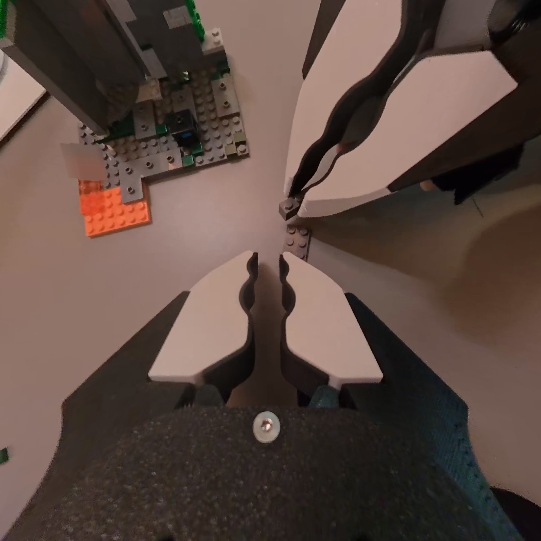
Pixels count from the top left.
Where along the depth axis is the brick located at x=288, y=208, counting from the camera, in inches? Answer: 5.3 in.
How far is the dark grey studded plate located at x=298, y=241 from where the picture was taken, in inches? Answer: 6.0 in.
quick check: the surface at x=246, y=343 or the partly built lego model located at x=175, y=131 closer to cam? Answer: The surface at x=246, y=343.
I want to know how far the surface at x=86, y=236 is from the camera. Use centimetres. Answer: 16.8 cm.
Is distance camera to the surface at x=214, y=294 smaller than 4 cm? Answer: No.
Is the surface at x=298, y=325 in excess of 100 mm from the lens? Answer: No.
